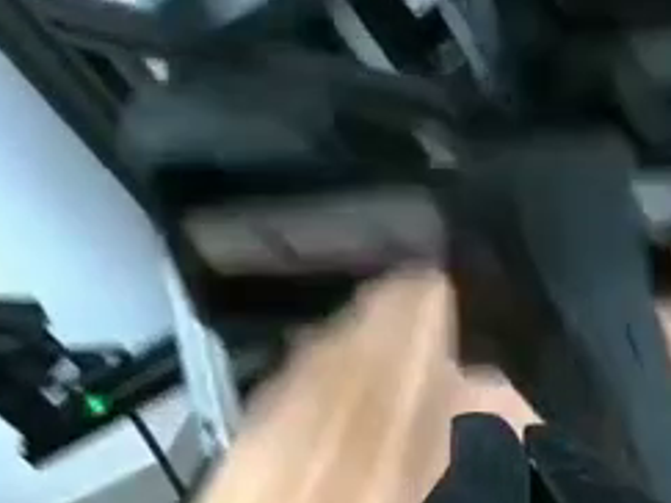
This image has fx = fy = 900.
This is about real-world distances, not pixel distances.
* **the spot at (421, 178) ↔ the spot at (211, 352) distance:** 36.1 centimetres
* **d(the spot at (570, 172), the spot at (305, 501)):** 27.4 centimetres
* **distance camera to the spot at (208, 324):** 19.4 centimetres
* **more remote of the spot at (17, 216) and the spot at (305, 501):** The spot at (17, 216)
* **the spot at (211, 352) z-depth:** 51.1 centimetres
* **the spot at (503, 178) depth (from camera):** 14.8 centimetres
